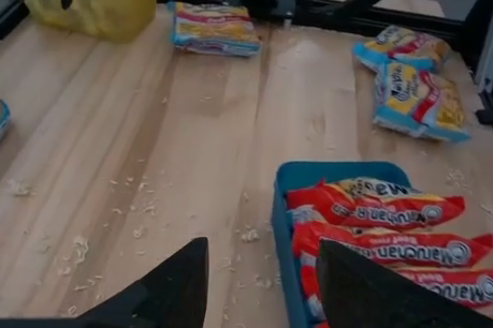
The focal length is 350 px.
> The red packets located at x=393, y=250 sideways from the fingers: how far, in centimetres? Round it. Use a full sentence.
To line the gripper up with the red packets located at x=393, y=250, it needs to move 10 cm right.
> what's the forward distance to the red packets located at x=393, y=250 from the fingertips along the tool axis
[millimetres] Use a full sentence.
Only counting the approach direction, the red packets located at x=393, y=250 is forward of the fingertip plane by 115 mm.
